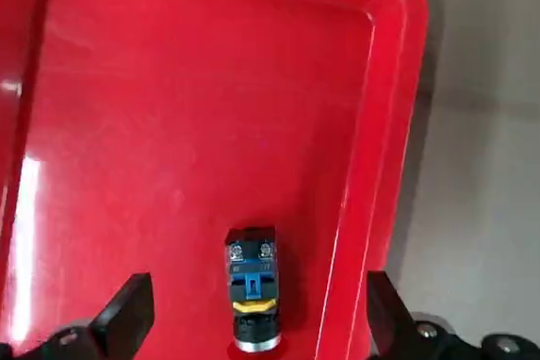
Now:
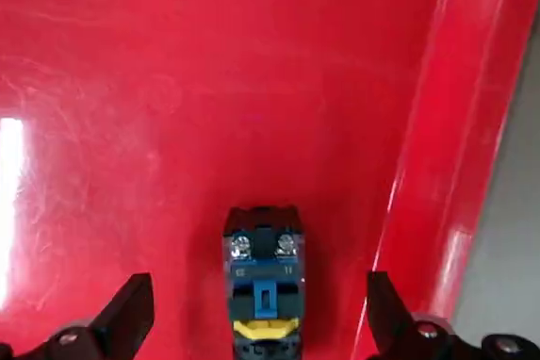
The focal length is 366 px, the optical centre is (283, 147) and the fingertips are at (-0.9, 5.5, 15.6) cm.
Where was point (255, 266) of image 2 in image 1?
[245, 265]
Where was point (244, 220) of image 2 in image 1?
[238, 235]
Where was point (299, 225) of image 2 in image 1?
[274, 237]
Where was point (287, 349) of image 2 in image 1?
[270, 322]
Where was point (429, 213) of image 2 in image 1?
[363, 219]
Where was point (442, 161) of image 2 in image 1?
[370, 172]
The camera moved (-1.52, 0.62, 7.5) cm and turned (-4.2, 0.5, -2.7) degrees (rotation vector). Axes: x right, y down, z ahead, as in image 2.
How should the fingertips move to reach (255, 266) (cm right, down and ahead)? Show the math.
Match in image 1: (245, 265)
Lens distortion: small
Without the rotation = (245, 265) rotated by (4.2, -0.5, 2.7) degrees = (238, 234)
Parallax in y = 234 - 266 = -32 px
Pixels from centre = 234 - 147 = 87 px
Depth = (focal length · move down - pixels from centre · move ahead) / parallax = (366 · 0.62 - 87 · 7.5) / (-32) = (226.92 - 652.5) / (-32) = -425.58 / (-32) = 13.3 cm
Right of the camera = (x - centre x) · depth / focal length = (255 - 283) · 13.3 / 366 = -1.0 cm
Down from the camera = (y - centre y) · depth / focal length = (266 - 147) · 13.3 / 366 = 4.3 cm
From the fingertips = (right, down, depth) - fingertips = (-1.0, 4.3, 13.3) - (-0.9, 5.5, 15.6) = (-0.1, -1.2, -2.3) cm
Would the fingertips close on that exact spot? maybe
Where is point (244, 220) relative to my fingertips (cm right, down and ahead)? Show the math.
Match in image 1: (238, 235)
Lens distortion: small
Without the rotation = (238, 235) rotated by (4.2, -0.5, 2.7) degrees = (232, 205)
Parallax in y = 205 - 220 = -15 px
Pixels from centre = 205 - 147 = 58 px
Depth = (focal length · move down - pixels from centre · move ahead) / parallax = (366 · 0.62 - 58 · 7.5) / (-15) = (226.92 - 435) / (-15) = -208.08 / (-15) = 13.9 cm
Right of the camera = (x - centre x) · depth / focal length = (244 - 283) · 13.9 / 366 = -1.5 cm
Down from the camera = (y - centre y) · depth / focal length = (220 - 147) · 13.9 / 366 = 2.8 cm
From the fingertips = (right, down, depth) - fingertips = (-1.5, 2.8, 13.9) - (-0.9, 5.5, 15.6) = (-0.6, -2.7, -1.7) cm
Would the fingertips close on that exact spot? no
